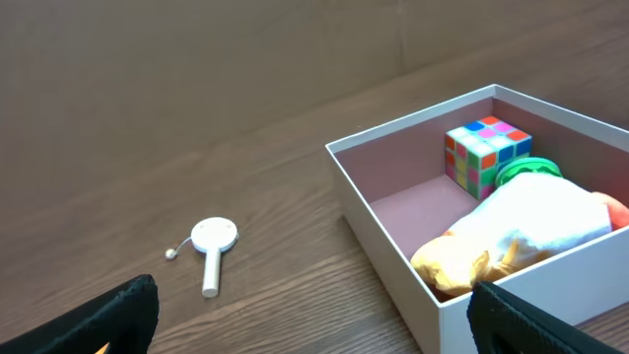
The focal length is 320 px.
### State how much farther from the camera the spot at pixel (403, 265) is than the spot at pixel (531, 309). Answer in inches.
4.2 inches

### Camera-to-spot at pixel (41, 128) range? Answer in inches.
19.8 inches

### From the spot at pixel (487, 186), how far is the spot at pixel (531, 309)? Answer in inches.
10.7 inches

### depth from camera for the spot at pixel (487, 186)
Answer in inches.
12.4 inches

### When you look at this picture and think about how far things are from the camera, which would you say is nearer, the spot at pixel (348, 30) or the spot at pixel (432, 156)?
The spot at pixel (432, 156)

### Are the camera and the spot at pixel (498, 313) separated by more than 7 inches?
No

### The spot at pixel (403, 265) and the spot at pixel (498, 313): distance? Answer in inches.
4.0 inches

